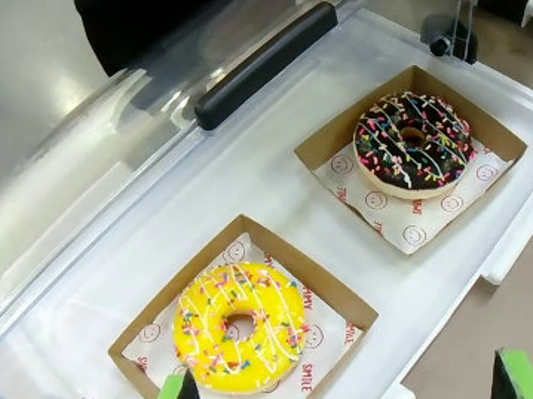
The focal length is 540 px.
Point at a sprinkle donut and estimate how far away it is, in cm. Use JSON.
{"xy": [414, 150], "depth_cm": 40.9}
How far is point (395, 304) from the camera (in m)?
0.38
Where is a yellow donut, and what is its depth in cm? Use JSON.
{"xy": [223, 364], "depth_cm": 33.7}
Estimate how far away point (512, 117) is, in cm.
45.5
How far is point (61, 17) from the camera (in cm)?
211.9
